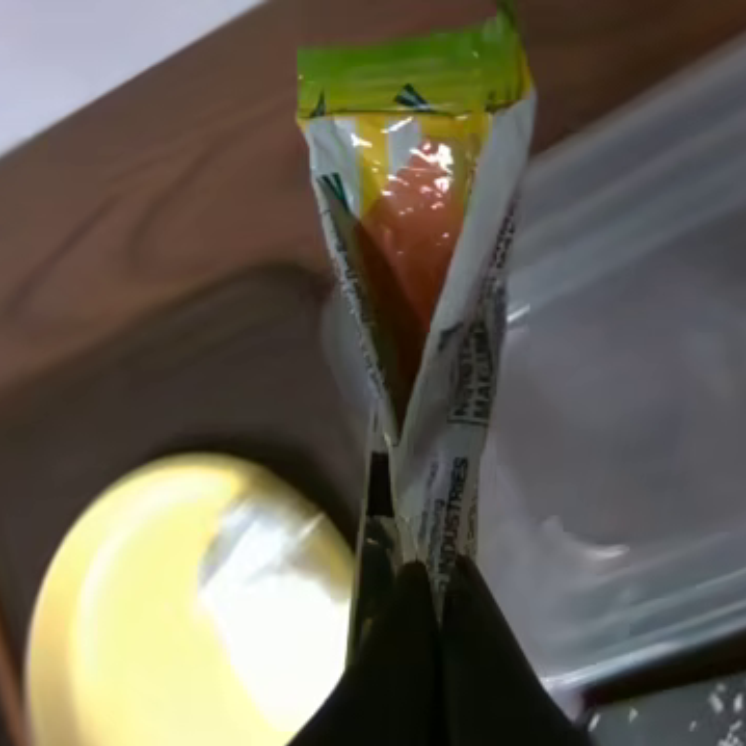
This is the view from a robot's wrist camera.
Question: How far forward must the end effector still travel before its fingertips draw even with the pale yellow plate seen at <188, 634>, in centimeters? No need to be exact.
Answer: Roughly 17 centimeters.

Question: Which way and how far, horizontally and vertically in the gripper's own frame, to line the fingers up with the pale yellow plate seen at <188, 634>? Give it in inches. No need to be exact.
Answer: Move the gripper 4 inches left and 7 inches down.

